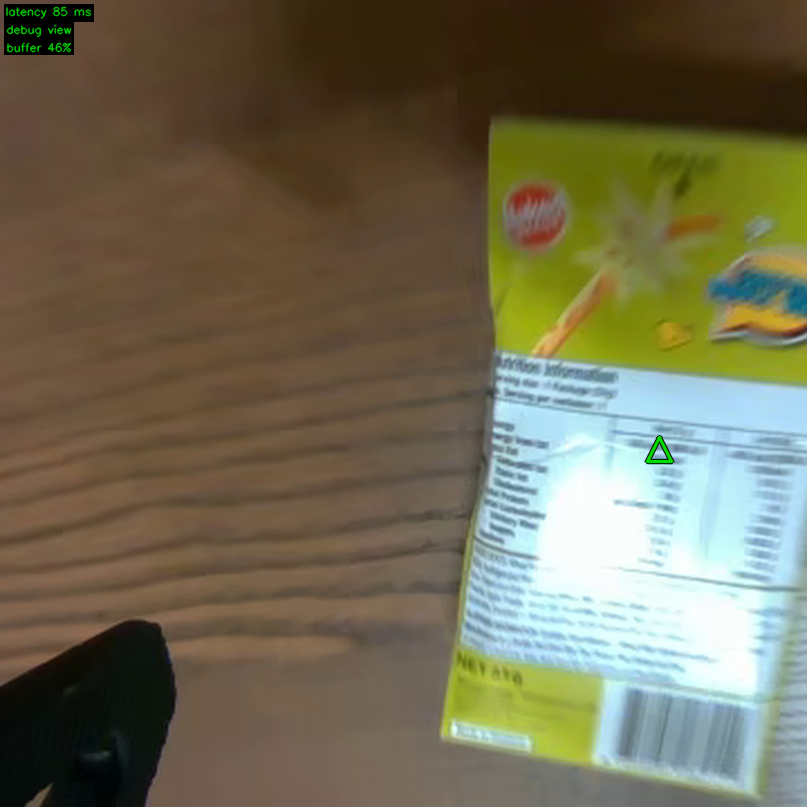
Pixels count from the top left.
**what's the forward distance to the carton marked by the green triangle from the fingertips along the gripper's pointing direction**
The along-axis distance from the fingertips to the carton marked by the green triangle works out to 2.5 inches.

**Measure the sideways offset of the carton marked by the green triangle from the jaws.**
To line the gripper up with the carton marked by the green triangle, it needs to move 1.4 inches to the right.

